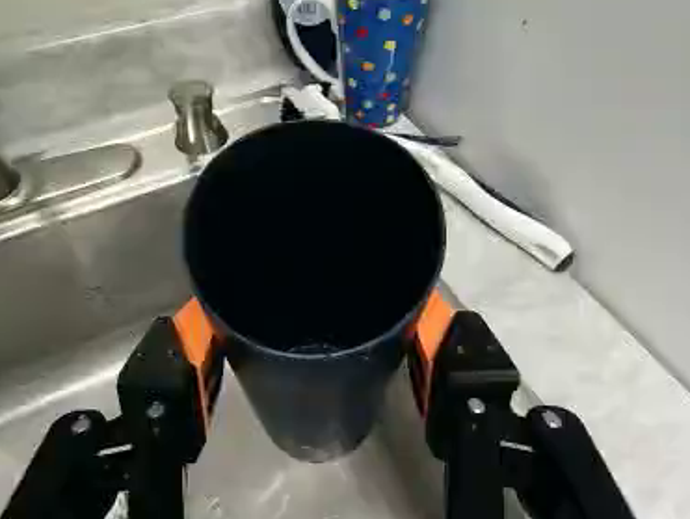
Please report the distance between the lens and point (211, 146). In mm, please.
427

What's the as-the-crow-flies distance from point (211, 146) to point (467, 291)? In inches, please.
10.9

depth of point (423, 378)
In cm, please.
15.0

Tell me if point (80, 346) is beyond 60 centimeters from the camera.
No.

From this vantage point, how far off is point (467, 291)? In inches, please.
13.7

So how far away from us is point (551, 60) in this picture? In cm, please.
30.5

